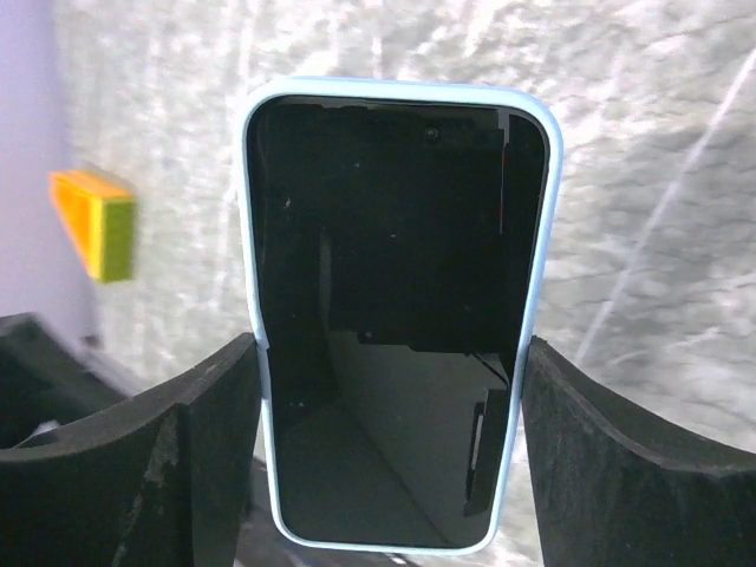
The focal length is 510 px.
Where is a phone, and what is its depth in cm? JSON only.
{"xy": [397, 174], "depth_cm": 11.7}
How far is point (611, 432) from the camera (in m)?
0.079
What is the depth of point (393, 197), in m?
0.119
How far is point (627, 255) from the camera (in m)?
0.206
